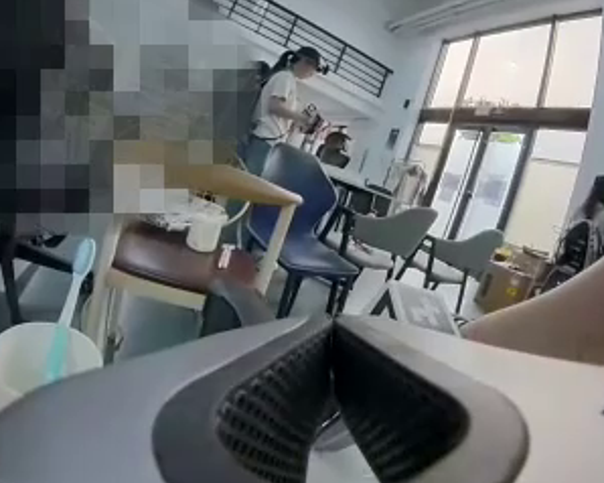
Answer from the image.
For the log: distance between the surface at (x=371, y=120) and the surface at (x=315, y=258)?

5.86 meters.

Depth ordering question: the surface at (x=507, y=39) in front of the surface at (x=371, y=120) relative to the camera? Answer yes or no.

Yes.

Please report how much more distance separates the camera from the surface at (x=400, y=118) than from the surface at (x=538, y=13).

2.46 meters.

